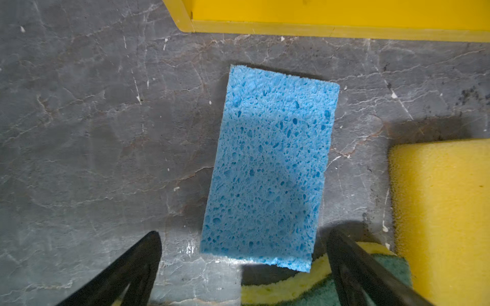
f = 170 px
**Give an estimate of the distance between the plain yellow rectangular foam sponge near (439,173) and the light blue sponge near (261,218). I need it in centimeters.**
Going straight from the plain yellow rectangular foam sponge near (439,173) to the light blue sponge near (261,218) covers 11.2 cm.

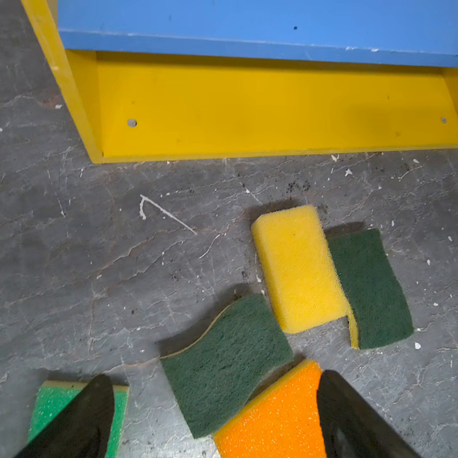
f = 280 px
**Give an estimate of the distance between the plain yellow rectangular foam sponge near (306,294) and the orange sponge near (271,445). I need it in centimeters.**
Going straight from the plain yellow rectangular foam sponge near (306,294) to the orange sponge near (271,445) covers 12.7 cm.

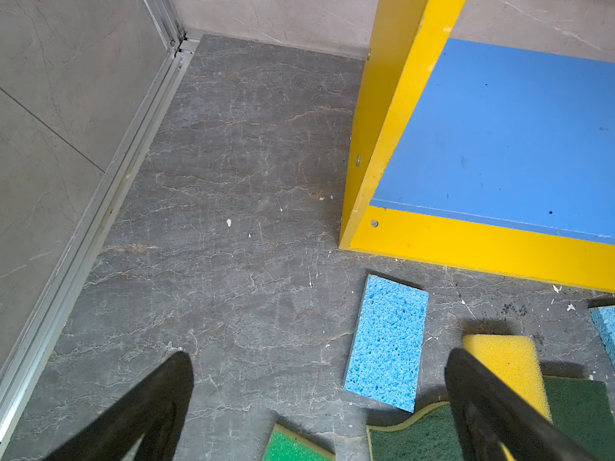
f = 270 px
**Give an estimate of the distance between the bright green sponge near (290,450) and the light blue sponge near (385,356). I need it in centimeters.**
Going straight from the bright green sponge near (290,450) to the light blue sponge near (385,356) covers 12.7 cm.

